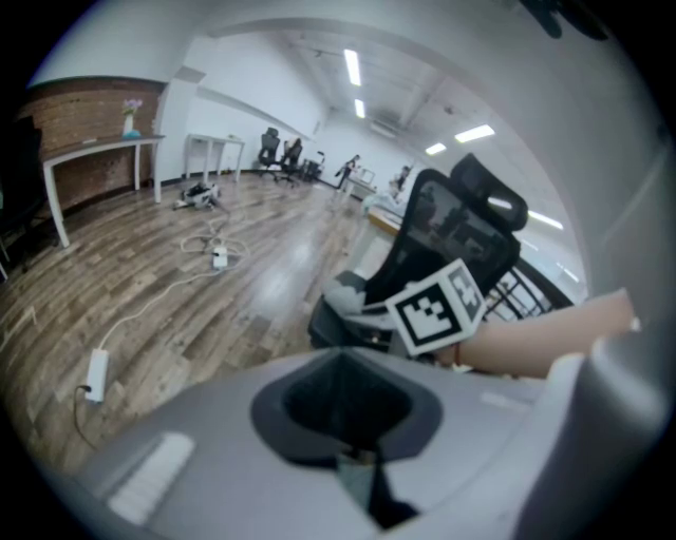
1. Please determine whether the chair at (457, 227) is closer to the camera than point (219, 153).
Yes
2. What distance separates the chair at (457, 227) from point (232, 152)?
About 396.3 cm, straight-line.
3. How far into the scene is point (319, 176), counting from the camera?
Approximately 538.1 cm.
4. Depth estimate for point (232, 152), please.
The camera is 244.0 cm from point (232, 152).
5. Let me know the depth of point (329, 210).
Depth: 309.4 cm.
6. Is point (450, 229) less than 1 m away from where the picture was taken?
Yes
